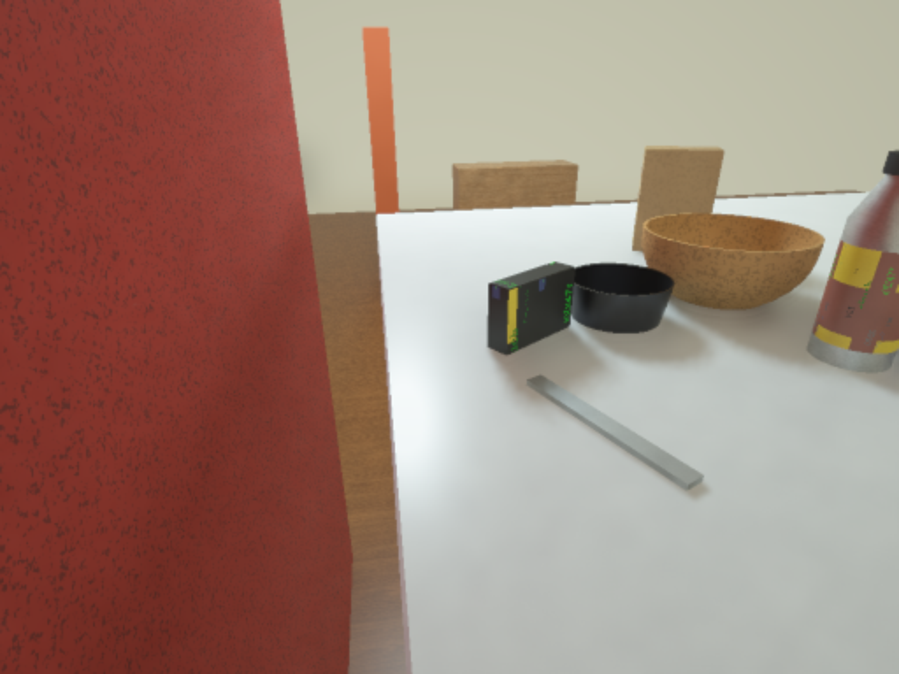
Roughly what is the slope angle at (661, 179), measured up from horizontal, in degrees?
90°
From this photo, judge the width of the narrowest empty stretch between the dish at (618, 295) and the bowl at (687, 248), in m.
0.008 m
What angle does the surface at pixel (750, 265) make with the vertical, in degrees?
5°
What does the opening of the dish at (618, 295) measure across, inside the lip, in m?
0.087 m
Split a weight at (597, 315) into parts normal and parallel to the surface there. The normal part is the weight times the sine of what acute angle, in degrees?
11°
